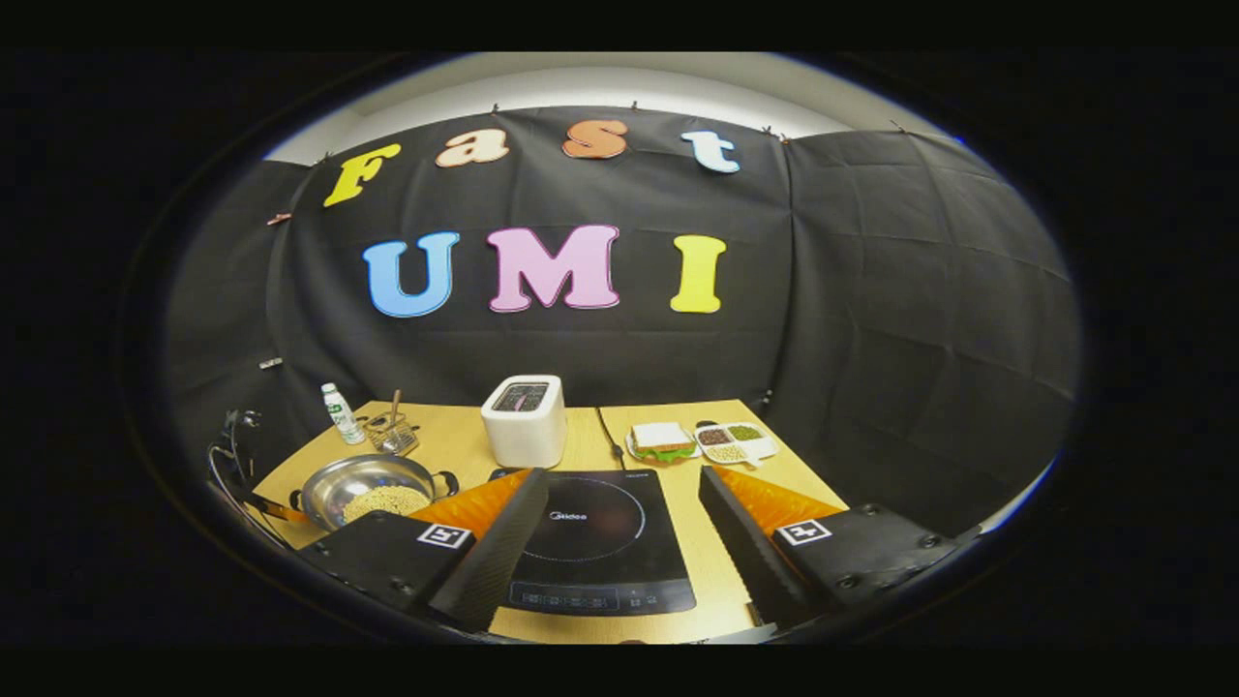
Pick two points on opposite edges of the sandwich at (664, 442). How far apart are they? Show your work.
Physical size ≈ 11.3 cm
Endpoints: (632, 444), (693, 441)
Size in the image = √((693 − 632)² + (444 − 441)²) = 61 px
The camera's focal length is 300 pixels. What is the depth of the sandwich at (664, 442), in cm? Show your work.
Depth = focal length × physical size / size in the image = 300 × 11.3 / 61 = 55.6 cm
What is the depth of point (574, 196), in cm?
62.8
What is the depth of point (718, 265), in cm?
75.6
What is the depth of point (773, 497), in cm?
9.7
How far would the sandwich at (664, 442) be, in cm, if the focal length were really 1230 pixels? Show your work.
Depth = focal length × physical size / size in the image = 1230 × 11.3 / 61 = 227.9 cm
